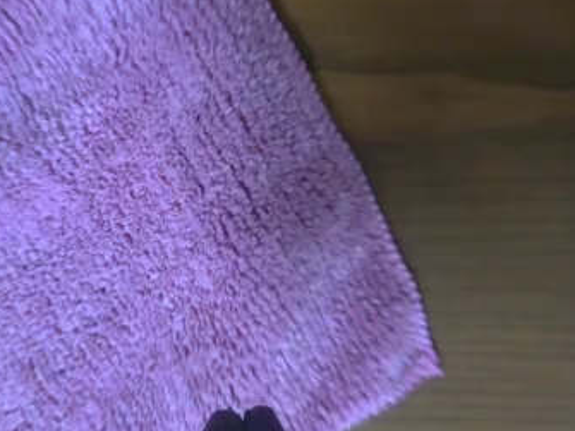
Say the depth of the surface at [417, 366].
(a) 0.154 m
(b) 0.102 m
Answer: (a)
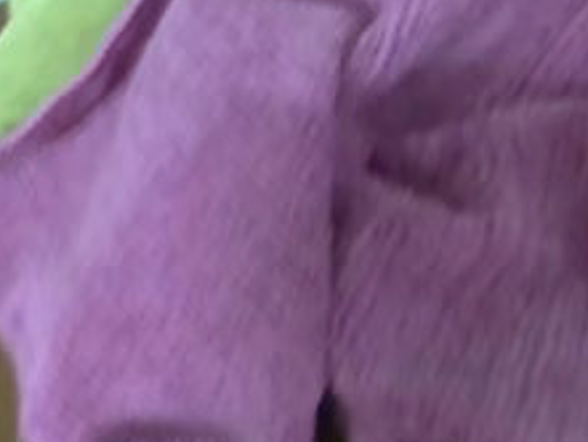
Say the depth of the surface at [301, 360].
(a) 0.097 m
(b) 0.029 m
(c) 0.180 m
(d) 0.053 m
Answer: (c)
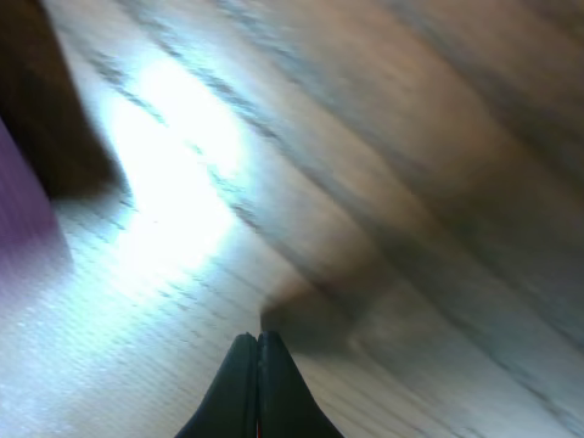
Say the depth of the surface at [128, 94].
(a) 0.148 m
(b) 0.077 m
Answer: (b)
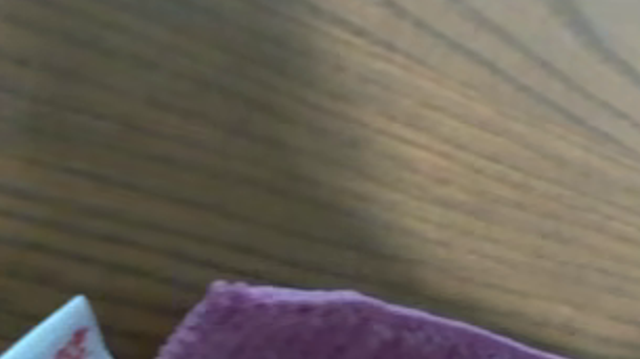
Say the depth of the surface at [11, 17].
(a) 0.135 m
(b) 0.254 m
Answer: (a)
